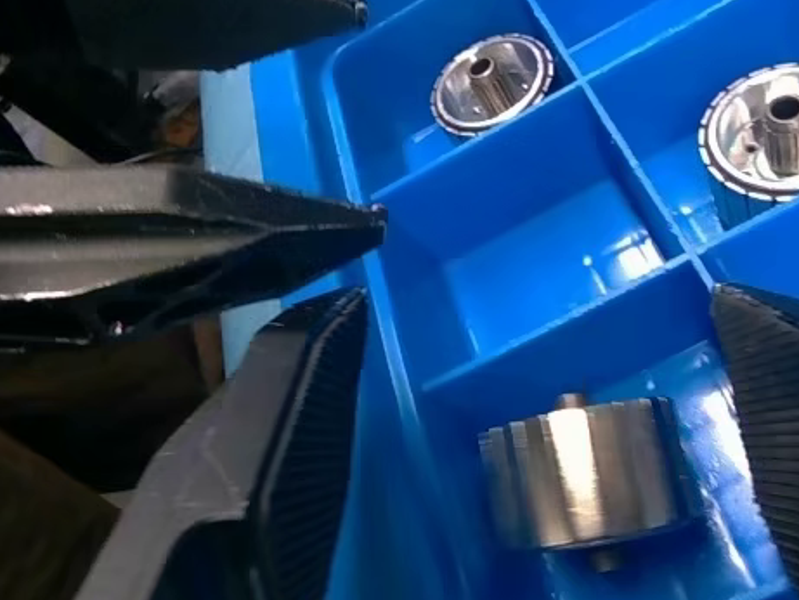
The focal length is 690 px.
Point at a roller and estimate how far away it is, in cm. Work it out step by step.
Position in the image: (583, 476)
Endpoints: (489, 488), (672, 456)
Size in pixels = √((672 - 489)² + (488 - 456)²) = 186 px
Actual size ≈ 3.3 cm
Depth = focal length · actual size / size in pixels = 690 · 3.3 / 186 = 12.2 cm
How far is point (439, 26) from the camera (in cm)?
18.7
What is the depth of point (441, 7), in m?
0.184
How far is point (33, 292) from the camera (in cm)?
7.8
